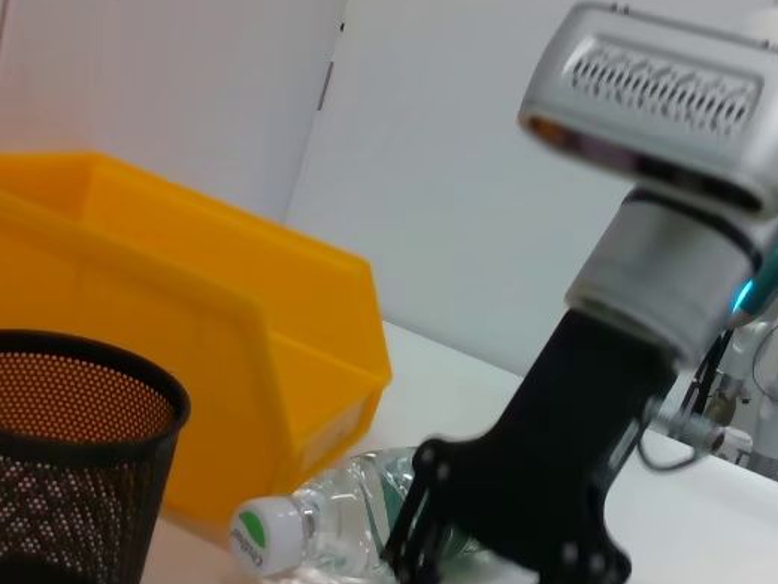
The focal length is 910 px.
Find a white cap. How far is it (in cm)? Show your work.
Position in the image: (266, 535)
Edge pixels: (262, 499), (271, 573)
Apparent span = √((271 - 262)² + (573 - 499)²) = 75 px
Physical span ≈ 3.1 cm
Depth = focal length × physical span / apparent span = 910 × 3.1 / 75 = 37.6 cm
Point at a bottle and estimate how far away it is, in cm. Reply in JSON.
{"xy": [320, 535], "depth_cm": 39.7}
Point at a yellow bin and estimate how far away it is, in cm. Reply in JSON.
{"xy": [100, 251], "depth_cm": 40.6}
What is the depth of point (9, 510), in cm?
27.1
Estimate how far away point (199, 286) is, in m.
0.396
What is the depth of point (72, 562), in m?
0.287
